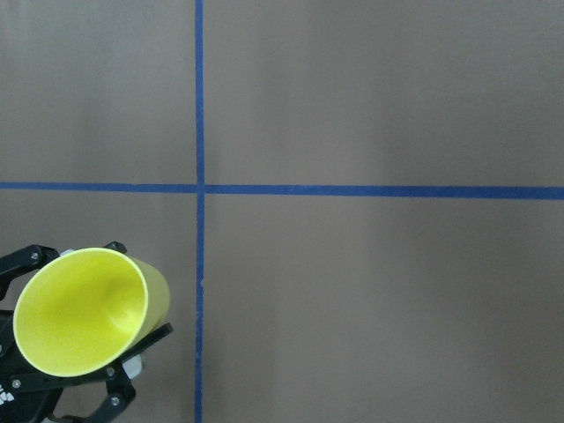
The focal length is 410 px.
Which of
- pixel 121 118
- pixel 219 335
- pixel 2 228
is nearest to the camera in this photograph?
pixel 219 335

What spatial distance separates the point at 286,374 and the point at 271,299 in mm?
76

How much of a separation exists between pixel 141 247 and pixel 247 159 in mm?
175

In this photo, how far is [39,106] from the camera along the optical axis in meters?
0.55

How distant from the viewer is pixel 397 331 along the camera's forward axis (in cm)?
35.8

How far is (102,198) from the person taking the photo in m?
0.51

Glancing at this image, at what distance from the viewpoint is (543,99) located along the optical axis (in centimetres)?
30.6

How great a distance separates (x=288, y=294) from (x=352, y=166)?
0.14 m

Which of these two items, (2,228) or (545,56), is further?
(2,228)

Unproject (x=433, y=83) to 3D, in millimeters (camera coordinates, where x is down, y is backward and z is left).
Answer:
(-106, -339, -126)

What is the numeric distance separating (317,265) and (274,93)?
173mm

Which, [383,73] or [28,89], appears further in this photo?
[28,89]

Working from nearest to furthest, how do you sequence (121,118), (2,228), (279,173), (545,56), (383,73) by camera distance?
(545,56) → (383,73) → (279,173) → (121,118) → (2,228)

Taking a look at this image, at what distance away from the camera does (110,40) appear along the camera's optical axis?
1.610 feet

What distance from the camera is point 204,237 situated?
1.452 feet

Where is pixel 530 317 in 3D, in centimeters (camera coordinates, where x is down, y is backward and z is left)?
(8.4, -31.4, -19.3)

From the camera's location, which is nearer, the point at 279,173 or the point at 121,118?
the point at 279,173

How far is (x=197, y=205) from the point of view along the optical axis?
444mm

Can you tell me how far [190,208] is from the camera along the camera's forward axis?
44.8 cm

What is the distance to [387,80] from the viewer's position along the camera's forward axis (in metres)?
0.35

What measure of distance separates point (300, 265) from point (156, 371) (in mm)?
230

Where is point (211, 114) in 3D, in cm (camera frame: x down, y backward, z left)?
(-10.2, -43.3, 7.6)

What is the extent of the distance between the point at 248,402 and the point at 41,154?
42.1 cm
